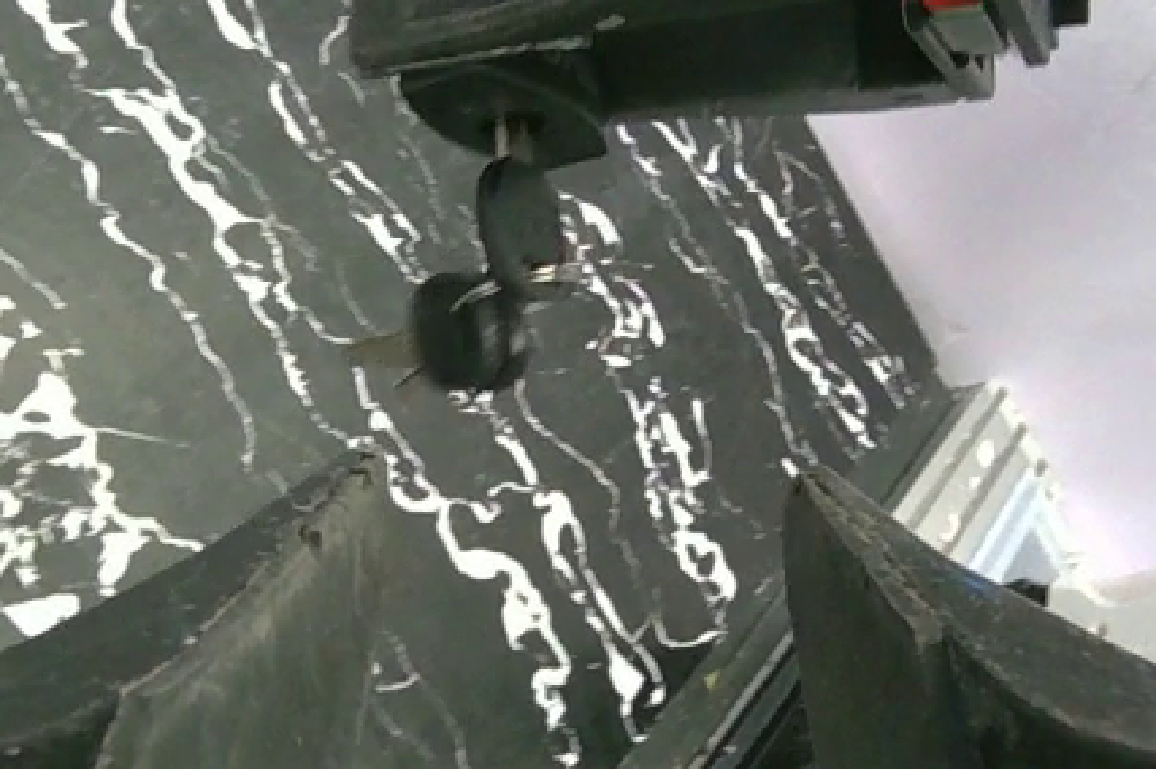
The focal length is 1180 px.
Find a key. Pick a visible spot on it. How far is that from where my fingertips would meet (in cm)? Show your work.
Where the fingertips would meet: pixel (580, 486), depth ≈ 14.9 cm
Key: pixel (521, 212), depth ≈ 21.0 cm
Forward = object depth − fingertip depth = 21.0 − 14.9 = 6.1 cm
Right of the fingertips ≈ -1.1 cm
Down from the fingertips ≈ -4.2 cm
Straight-line distance = √(forward² + right² + down²) = √(6.1² + (-1.1)² + (-4.2)²) = 7.5 cm
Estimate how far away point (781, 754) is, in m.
0.545
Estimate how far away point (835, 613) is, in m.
0.118
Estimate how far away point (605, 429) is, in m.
0.535
